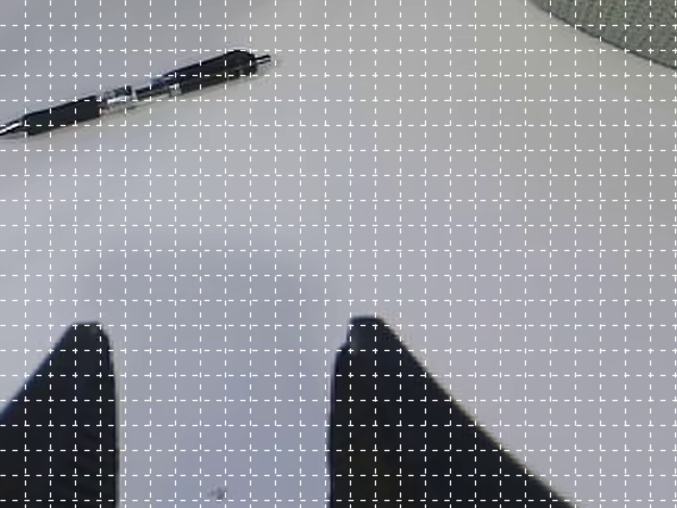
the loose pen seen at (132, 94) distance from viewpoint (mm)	488
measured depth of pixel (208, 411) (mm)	430
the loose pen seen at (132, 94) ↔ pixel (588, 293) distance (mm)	240
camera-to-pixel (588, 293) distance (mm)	468
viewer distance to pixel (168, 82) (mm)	493
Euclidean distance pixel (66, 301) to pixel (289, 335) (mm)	104
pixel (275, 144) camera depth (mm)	490
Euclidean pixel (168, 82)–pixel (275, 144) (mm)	65
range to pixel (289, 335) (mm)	447
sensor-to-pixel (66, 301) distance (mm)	446
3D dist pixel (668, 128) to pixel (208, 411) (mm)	270
